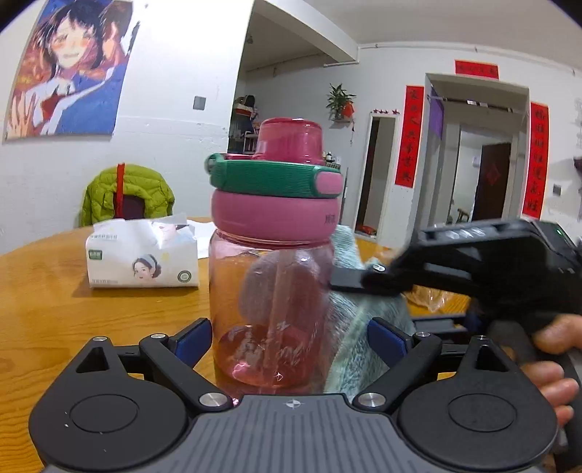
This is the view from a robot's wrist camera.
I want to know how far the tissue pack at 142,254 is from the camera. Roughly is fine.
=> 297 millimetres.
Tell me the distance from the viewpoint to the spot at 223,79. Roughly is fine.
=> 1509 millimetres.
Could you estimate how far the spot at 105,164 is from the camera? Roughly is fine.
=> 1143 millimetres.
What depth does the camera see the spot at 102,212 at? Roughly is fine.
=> 1064 millimetres.
